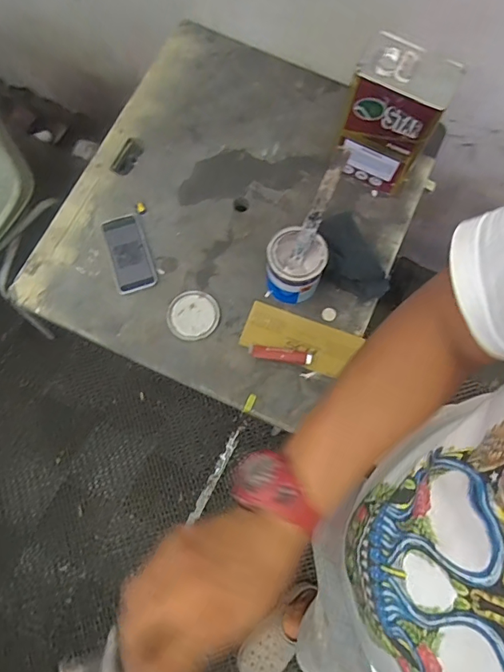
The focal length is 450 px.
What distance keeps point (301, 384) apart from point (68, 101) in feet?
4.999

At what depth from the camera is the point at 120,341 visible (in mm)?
875

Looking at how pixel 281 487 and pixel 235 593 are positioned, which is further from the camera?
pixel 281 487

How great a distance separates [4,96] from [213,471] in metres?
1.765

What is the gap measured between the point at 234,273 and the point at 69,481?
953 millimetres

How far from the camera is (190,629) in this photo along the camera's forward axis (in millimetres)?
315

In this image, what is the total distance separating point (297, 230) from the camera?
81.6 cm

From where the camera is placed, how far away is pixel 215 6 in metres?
1.053

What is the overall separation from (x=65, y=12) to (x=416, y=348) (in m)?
1.545

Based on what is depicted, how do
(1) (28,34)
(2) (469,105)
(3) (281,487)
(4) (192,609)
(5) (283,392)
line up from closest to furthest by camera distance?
(4) (192,609)
(3) (281,487)
(5) (283,392)
(2) (469,105)
(1) (28,34)

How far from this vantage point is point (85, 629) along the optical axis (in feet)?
4.292

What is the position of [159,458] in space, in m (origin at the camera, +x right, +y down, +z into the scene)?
(-0.295, 0.393, 1.437)

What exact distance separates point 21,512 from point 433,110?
1.529 m

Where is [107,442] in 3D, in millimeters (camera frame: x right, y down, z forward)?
(-468, 344, 1456)

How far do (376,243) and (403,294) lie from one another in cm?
91.5

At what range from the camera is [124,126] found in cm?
100.0

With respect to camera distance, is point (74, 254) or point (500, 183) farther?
point (500, 183)

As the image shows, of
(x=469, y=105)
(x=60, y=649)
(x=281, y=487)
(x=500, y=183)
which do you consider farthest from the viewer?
(x=60, y=649)

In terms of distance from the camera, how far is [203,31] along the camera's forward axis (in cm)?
105.3

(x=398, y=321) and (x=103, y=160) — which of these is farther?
(x=103, y=160)

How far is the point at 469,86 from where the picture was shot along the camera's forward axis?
2.987 ft

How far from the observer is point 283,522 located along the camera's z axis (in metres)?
0.369

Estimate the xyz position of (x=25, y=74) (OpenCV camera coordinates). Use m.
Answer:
(-0.845, -0.974, 1.669)
